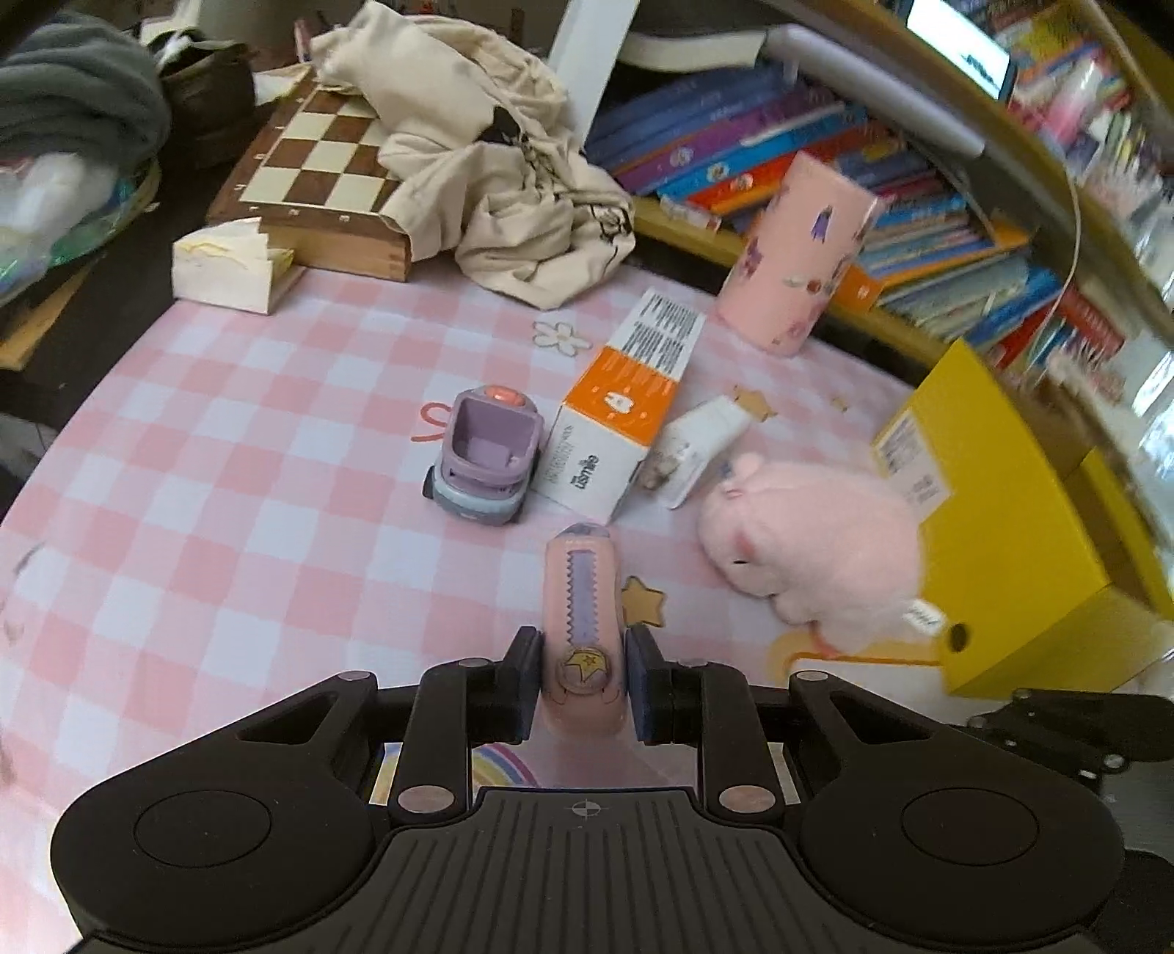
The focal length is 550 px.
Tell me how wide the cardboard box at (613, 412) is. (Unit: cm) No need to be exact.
4 centimetres
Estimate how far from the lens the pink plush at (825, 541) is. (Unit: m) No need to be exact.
0.21 metres
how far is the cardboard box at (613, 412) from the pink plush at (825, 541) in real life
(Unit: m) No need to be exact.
0.10 metres
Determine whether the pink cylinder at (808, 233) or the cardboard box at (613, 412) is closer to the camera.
the cardboard box
